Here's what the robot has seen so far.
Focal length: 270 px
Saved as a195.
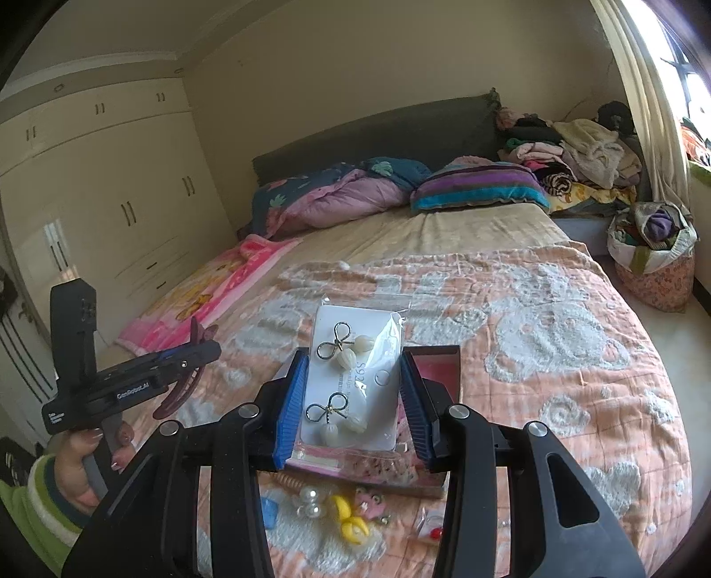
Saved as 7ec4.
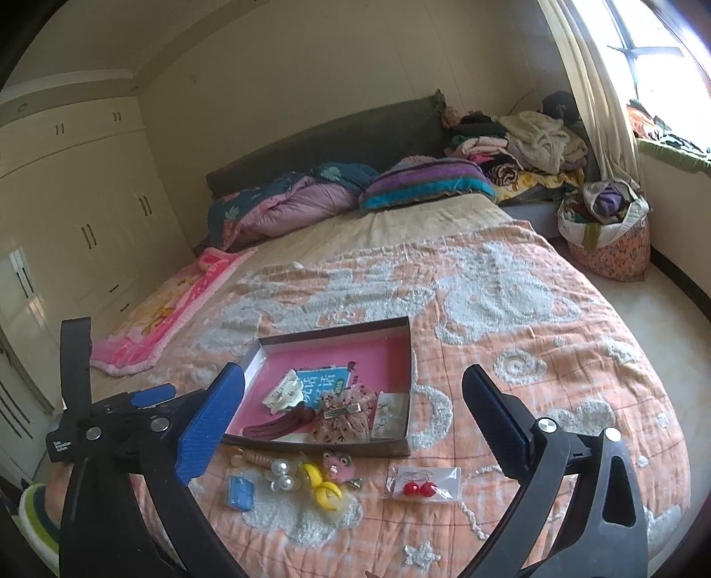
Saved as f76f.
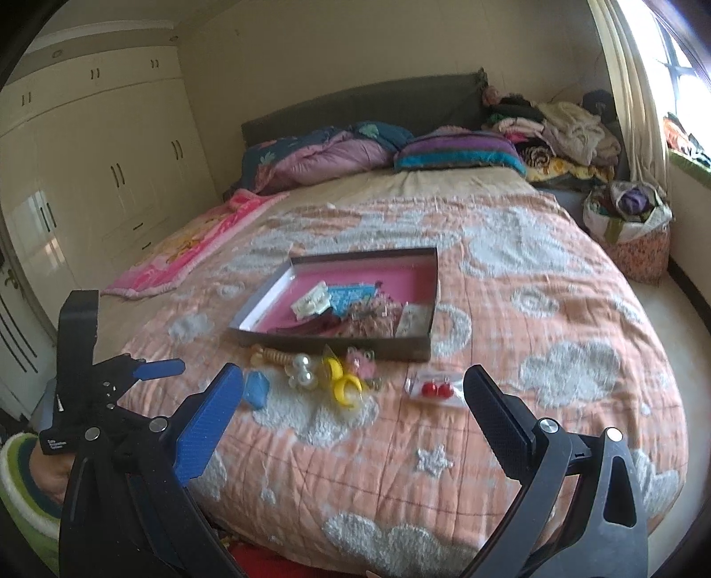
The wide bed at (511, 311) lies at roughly 1.1 ft from the camera.
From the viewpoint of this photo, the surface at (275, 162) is 4.4 ft away.
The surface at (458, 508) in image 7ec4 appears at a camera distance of 0.6 ft.
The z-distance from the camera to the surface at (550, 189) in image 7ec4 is 4.0 ft.
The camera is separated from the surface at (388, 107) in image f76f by 5.7 ft.
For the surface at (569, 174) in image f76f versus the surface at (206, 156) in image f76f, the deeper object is the surface at (206, 156) in image f76f.
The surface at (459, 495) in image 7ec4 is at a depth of 0.7 ft.
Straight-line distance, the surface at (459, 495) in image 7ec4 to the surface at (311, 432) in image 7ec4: 0.7 ft.
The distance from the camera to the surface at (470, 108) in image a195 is 5.0 ft.
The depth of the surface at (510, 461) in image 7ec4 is 0.2 ft.
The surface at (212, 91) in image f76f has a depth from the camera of 6.7 ft.
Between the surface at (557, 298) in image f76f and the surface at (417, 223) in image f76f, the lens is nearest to the surface at (557, 298) in image f76f.
